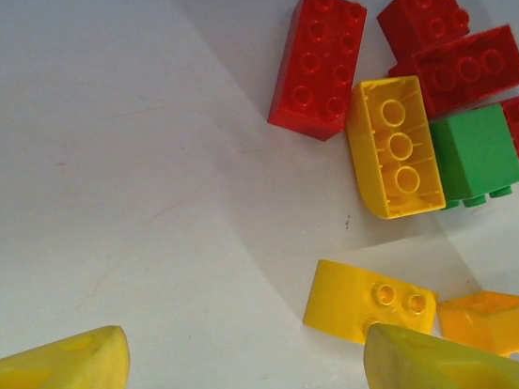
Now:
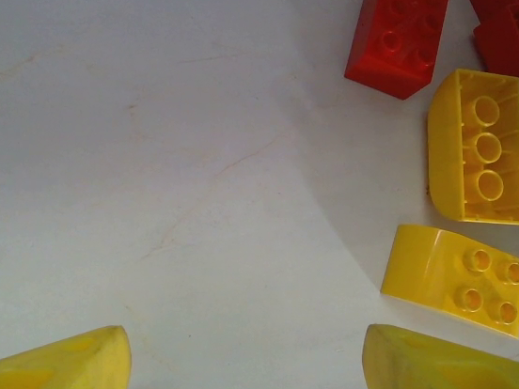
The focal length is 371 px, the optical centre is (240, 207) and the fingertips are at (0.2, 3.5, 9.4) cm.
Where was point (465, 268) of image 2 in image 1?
[373, 302]
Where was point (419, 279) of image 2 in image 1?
[334, 313]
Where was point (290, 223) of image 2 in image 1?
[217, 264]
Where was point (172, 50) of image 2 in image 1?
[100, 106]
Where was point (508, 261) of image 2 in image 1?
[410, 294]
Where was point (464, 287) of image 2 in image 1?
[372, 320]
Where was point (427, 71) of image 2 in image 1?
[339, 121]
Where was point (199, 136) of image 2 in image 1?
[128, 188]
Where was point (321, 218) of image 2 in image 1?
[246, 258]
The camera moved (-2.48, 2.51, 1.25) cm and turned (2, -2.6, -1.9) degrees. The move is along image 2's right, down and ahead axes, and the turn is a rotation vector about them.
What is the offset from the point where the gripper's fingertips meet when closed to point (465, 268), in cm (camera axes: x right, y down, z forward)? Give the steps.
Match in image 1: (373, 302)
Lens distortion: small
Without the rotation = (373, 302) rotated by (-2, 2.6, 1.9) degrees = (390, 323)
Parallax in x = 390 - 465 = -75 px
Pixels from centre = 390 - 240 = 150 px
Depth = (focal length * move right - pixels from centre * move ahead) / parallax = (371 * (-2.48) - 150 * 1.25) / (-75) = (-920.08 - 187.5) / (-75) = -1107.58 / (-75) = 14.8 cm
Right of the camera = (x - centre x) * depth / focal length = (465 - 240) * 14.8 / 371 = 9.0 cm
Down from the camera = (y - centre y) * depth / focal length = (268 - 207) * 14.8 / 371 = 2.4 cm
Offset = (right, down, depth) - fingertips = (9.0, 2.4, 14.8) - (0.2, 3.5, 9.4) = (8.8, -1.1, 5.4) cm
Would the fingertips close on that exact spot? no
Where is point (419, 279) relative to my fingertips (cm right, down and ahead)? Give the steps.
Match in image 1: (334, 313)
Lens distortion: small
Without the rotation = (334, 313) rotated by (-2, 2.6, 1.9) degrees = (349, 332)
Parallax in x = 349 - 419 = -70 px
Pixels from centre = 349 - 240 = 109 px
Depth = (focal length * move right - pixels from centre * move ahead) / parallax = (371 * (-2.48) - 109 * 1.25) / (-70) = (-920.08 - 136.25) / (-70) = -1056.33 / (-70) = 15.1 cm
Right of the camera = (x - centre x) * depth / focal length = (419 - 240) * 15.1 / 371 = 7.3 cm
Down from the camera = (y - centre y) * depth / focal length = (279 - 207) * 15.1 / 371 = 2.9 cm
Offset = (right, down, depth) - fingertips = (7.3, 2.9, 15.1) - (0.2, 3.5, 9.4) = (7.1, -0.6, 5.7) cm
Would the fingertips close on that exact spot? no
